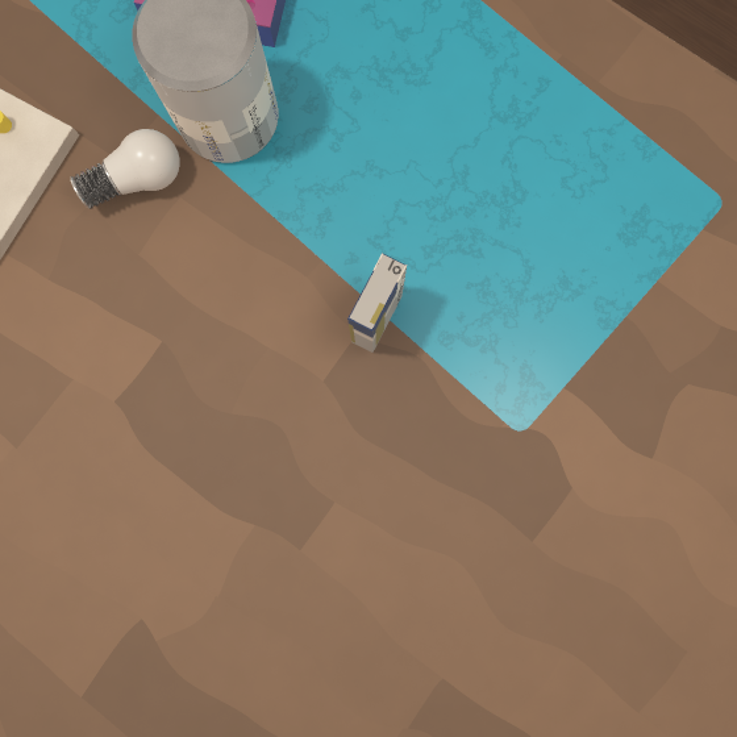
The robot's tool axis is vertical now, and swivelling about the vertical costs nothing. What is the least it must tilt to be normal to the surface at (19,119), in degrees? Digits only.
1

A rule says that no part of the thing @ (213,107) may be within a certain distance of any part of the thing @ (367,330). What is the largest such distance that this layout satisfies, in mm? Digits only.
133

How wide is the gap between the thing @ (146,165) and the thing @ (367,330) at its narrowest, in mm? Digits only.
163

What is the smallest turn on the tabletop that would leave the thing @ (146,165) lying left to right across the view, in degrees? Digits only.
27

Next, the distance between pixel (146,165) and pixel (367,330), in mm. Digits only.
197

